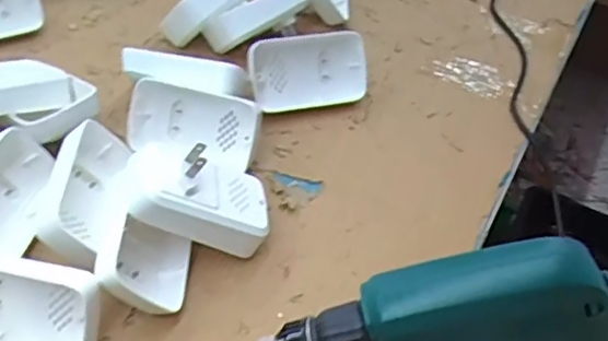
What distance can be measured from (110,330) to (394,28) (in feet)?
1.209

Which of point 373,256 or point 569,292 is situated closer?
point 569,292

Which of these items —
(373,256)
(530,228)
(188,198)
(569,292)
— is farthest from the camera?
(530,228)

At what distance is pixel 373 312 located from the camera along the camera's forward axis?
0.230 meters

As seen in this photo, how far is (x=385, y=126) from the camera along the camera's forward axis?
523 mm

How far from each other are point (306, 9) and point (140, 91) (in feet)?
0.654

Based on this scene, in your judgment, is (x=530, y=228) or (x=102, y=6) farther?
(x=530, y=228)

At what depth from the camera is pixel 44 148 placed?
1.464 feet

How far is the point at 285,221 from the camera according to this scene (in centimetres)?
45.6

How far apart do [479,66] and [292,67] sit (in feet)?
0.576

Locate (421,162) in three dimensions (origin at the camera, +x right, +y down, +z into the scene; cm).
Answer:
(9.3, -0.6, 51.0)

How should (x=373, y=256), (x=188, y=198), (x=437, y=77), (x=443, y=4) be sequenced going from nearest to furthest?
(x=188, y=198) < (x=373, y=256) < (x=437, y=77) < (x=443, y=4)

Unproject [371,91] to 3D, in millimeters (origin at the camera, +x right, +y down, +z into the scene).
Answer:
(57, -68, 550)

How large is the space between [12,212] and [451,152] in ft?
1.076

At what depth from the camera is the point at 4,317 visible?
384mm

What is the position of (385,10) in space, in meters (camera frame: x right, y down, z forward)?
(0.079, -0.156, 0.628)

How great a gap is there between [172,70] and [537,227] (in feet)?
3.276

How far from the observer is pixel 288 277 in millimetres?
429

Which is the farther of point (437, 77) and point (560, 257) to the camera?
point (437, 77)

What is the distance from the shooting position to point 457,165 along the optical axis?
1.670 feet

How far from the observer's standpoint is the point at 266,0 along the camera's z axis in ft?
1.846

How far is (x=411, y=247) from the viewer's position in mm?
463

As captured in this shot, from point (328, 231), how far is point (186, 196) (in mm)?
112
